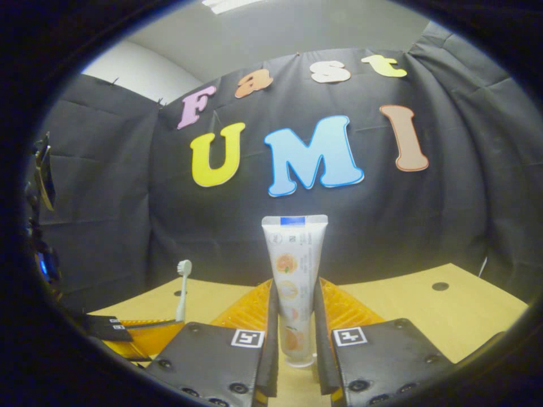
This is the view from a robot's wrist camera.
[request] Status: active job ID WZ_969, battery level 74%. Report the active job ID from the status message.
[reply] WZ_969
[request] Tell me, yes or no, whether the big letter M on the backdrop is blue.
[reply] Yes, the big letter M is blue.
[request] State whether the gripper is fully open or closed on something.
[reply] The gripper is closed on a white tube.
[request] Determine whether the spot at column 293, row 256 is located at a distance greater than 0.2m from the camera. Write 1 for yes and 0 for no.
[reply] 0
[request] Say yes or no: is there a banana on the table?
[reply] No, there is no banana on the table.
